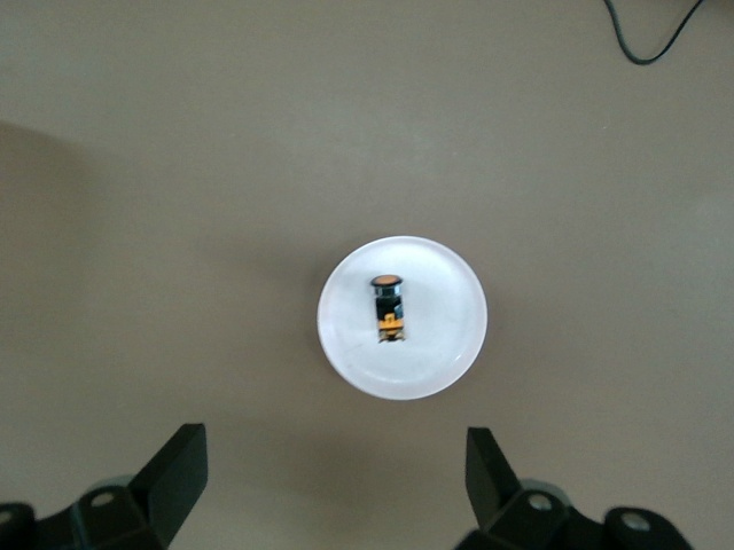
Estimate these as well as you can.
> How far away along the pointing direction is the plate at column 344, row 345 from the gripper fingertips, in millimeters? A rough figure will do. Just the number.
336
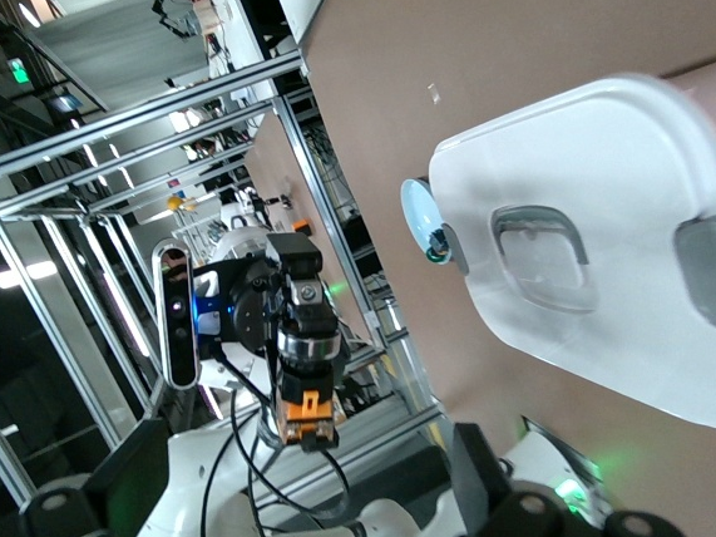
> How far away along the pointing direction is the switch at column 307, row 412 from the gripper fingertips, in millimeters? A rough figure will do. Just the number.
129
